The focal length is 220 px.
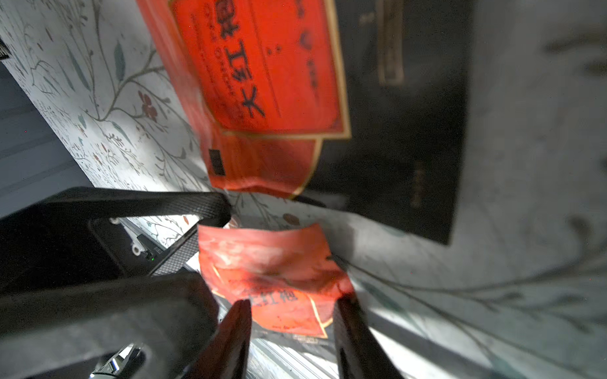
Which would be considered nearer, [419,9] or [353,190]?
[419,9]

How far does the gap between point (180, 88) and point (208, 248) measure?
0.074 meters

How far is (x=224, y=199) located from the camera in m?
0.113

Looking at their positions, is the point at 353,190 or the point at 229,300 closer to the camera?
the point at 353,190

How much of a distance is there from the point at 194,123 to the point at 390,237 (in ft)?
0.266

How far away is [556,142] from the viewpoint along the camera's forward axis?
0.118 ft

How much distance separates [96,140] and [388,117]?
0.971 ft

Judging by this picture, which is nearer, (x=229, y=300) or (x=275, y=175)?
(x=275, y=175)

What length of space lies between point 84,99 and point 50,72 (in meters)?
0.067

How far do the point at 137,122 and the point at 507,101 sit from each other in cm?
16.5

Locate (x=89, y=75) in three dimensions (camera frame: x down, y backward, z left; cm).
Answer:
(-6.8, -13.6, 13.8)

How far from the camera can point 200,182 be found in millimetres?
121

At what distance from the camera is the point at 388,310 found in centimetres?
8.1

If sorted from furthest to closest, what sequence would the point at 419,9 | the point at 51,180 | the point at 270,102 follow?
1. the point at 51,180
2. the point at 270,102
3. the point at 419,9

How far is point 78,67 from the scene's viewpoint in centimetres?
14.0

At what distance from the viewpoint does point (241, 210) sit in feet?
0.357

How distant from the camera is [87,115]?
0.624 feet

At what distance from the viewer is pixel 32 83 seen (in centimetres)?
27.6

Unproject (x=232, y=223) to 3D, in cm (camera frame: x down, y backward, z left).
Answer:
(1.8, -12.4, 4.0)

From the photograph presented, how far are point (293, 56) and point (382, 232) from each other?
0.049 metres

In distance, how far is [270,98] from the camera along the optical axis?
5.9cm

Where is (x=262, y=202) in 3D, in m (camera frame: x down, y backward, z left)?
(0.005, -0.094, 0.018)

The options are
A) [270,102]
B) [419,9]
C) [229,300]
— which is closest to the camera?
[419,9]
